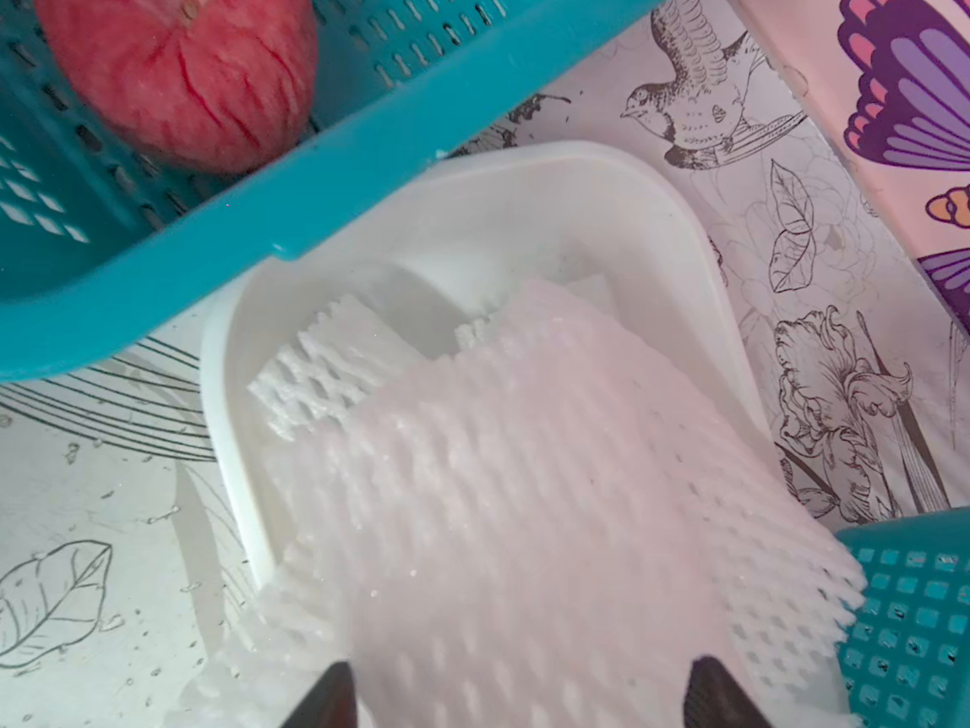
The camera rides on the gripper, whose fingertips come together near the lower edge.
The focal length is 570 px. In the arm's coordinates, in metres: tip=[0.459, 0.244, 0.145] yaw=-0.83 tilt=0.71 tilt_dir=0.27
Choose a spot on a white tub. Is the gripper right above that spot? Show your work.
White tub: pixel (517, 162)
Spot straight below the gripper: (397, 568)
Offset right in the picture ≈ 0.019 m
Offset up in the picture ≈ 0.122 m
Picture right, in the arm's axes = (cos(yaw), sin(yaw)) = (cos(-0.83), sin(-0.83)) = (0.675, -0.738)
Picture up, in the arm's axes = (-sin(yaw), cos(yaw)) = (0.738, 0.675)
Move = offset right · picture right + offset up · picture up = 0.019 · (0.675, -0.738) + 0.122 · (0.738, 0.675) = (0.103, 0.068) m
Goal = tip + move = (0.459, 0.244) + (0.103, 0.068) = (0.562, 0.312) m
Distance to move = √(0.103² + 0.068²) = 0.123 m
Lined up (within 0.02 m)? 0.123 ≥ 0.02, so no
